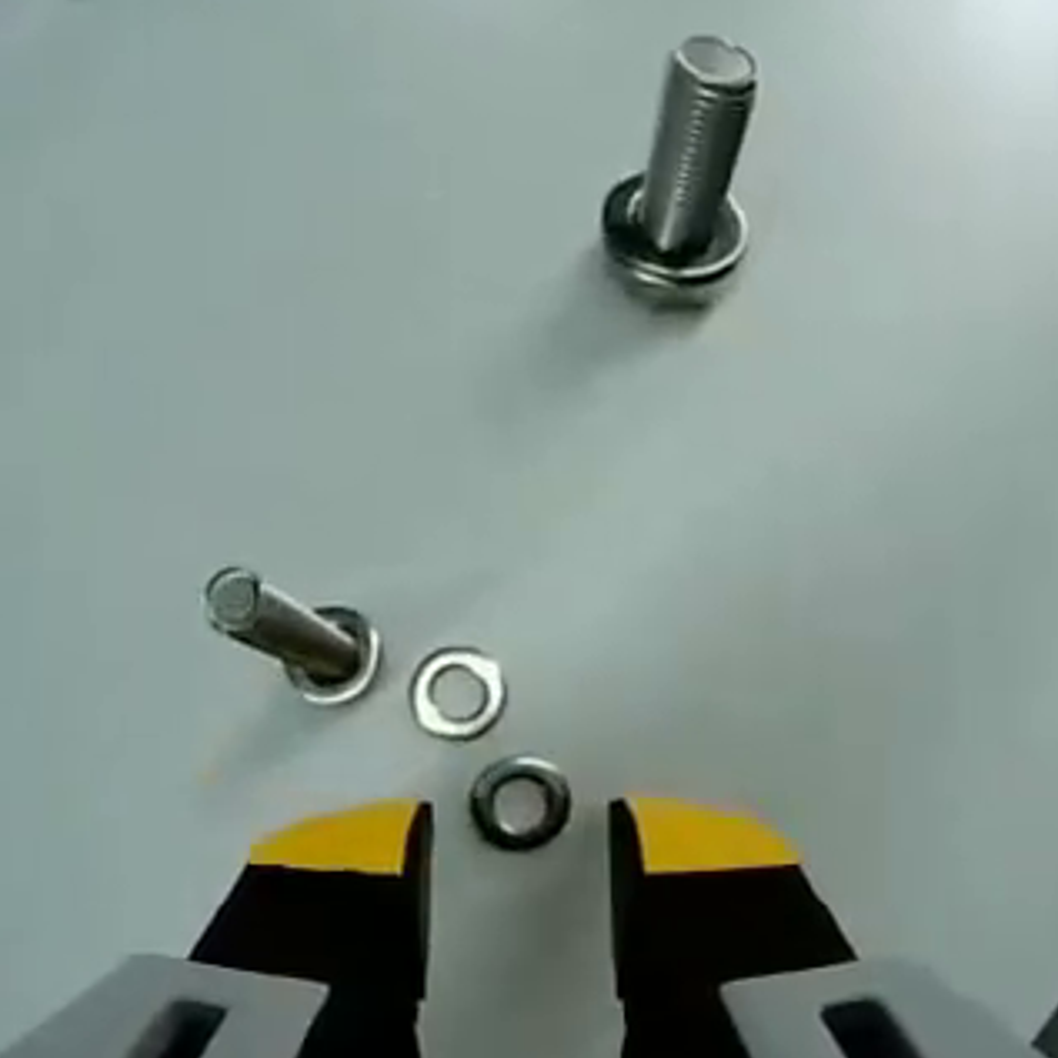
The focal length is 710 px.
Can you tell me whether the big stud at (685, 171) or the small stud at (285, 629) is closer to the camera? small stud
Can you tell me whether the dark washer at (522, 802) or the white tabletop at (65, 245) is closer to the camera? dark washer
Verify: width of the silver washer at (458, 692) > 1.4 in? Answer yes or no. No
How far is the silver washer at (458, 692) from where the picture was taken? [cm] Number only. 13.7
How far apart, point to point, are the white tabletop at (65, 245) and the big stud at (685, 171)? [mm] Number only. 187
